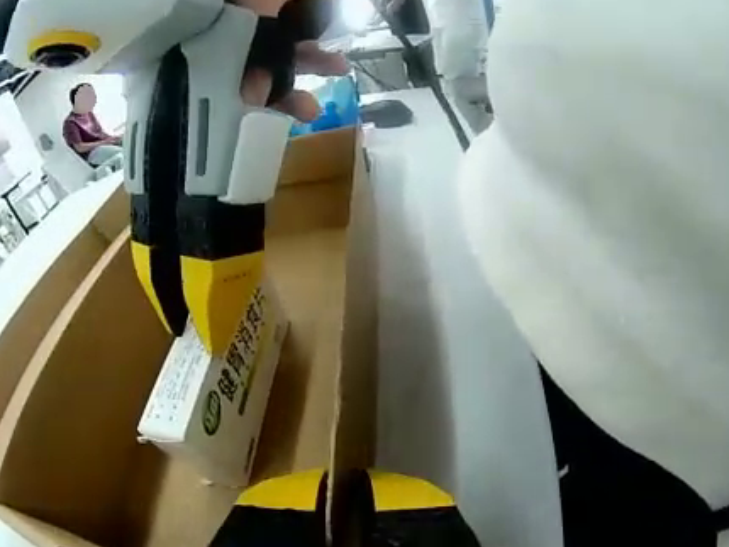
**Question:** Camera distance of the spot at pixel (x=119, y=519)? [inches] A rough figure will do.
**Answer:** 5 inches

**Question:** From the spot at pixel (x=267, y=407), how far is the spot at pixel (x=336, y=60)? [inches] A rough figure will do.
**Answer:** 7 inches

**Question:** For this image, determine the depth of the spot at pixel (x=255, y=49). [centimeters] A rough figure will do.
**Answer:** 9 centimeters

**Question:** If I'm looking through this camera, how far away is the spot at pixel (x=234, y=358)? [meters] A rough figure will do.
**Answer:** 0.16 meters

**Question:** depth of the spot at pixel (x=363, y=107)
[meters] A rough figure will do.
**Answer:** 0.54 meters

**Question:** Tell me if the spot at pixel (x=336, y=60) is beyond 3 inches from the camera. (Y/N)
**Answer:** Y

